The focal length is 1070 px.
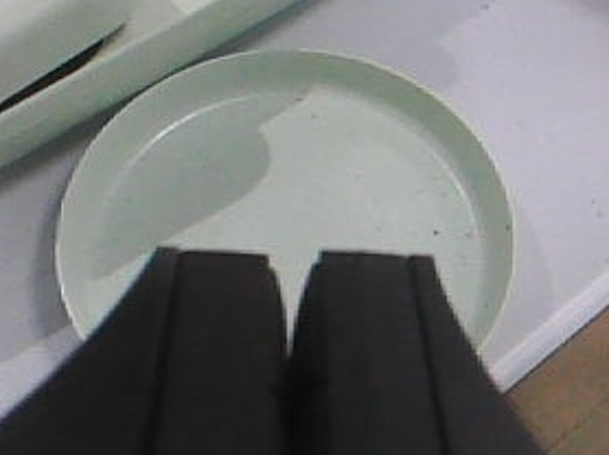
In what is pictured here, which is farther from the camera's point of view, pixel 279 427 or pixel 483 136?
pixel 483 136

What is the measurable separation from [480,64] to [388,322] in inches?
16.82

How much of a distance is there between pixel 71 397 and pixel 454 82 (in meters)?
0.438

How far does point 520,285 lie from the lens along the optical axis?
452mm

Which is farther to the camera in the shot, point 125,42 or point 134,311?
point 125,42

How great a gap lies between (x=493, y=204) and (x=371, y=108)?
0.247ft

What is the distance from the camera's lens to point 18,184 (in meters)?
0.477

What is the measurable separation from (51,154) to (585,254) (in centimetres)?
23.8

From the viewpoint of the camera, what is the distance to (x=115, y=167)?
0.468 meters

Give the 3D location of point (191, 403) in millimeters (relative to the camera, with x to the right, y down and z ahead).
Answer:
(-9, 14, 90)

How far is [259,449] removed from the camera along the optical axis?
0.085m

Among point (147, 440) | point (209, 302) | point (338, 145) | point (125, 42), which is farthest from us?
point (338, 145)

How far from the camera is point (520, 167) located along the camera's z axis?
48.2 cm

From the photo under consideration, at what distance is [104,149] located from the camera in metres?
0.463

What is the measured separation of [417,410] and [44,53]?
0.350 metres

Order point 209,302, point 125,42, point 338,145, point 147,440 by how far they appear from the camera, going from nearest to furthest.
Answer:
point 147,440, point 209,302, point 125,42, point 338,145

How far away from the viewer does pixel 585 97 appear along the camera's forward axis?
50.3 cm

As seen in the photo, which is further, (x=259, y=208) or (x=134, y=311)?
(x=259, y=208)

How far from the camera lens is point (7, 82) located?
40.8 cm

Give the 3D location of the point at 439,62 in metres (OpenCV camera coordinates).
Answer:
(0.065, -0.080, 0.514)

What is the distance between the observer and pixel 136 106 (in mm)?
470

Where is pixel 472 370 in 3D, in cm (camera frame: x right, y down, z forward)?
(1.5, 1.2, 9.6)

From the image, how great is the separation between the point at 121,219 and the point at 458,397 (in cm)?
38.0
